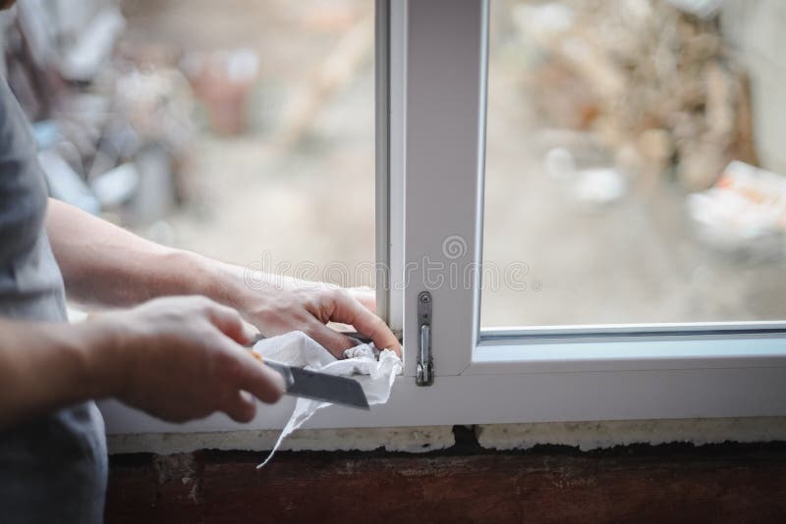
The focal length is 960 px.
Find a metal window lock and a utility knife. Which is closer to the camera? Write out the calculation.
Metal window lock: pixel (424, 341), depth ≈ 84.4 cm
Utility knife: pixel (319, 385), depth ≈ 72.7 cm
Depths: 72.7 < 84.4
Answer: utility knife
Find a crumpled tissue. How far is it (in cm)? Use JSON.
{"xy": [326, 362], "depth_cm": 85.4}
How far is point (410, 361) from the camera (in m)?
0.85
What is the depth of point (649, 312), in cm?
93.6
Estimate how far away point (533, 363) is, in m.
0.86
